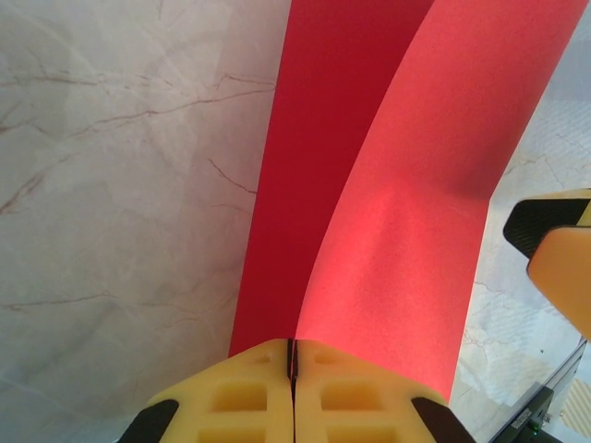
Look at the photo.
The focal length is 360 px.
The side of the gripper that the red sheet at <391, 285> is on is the right.
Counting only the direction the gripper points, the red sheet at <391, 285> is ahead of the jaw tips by 4 cm.
